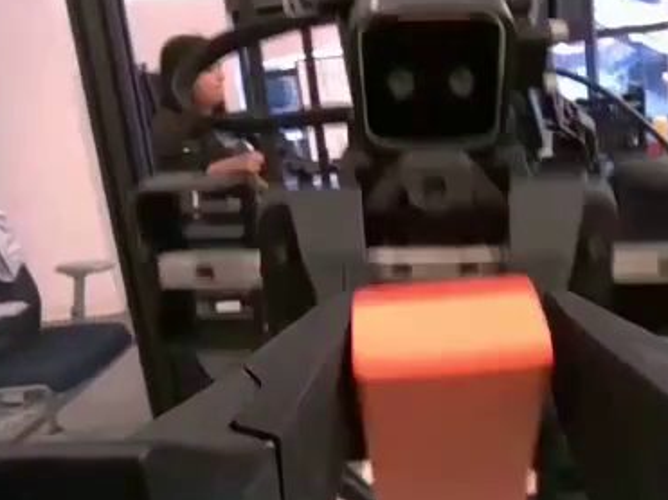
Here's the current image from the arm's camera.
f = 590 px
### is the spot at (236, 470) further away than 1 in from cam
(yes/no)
yes

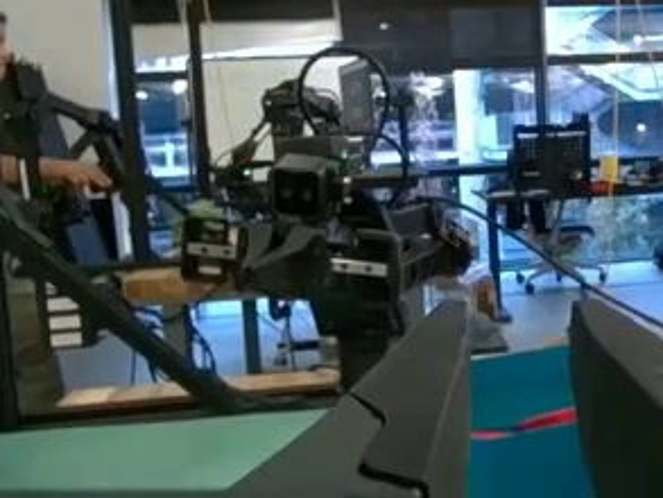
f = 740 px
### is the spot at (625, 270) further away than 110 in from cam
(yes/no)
yes

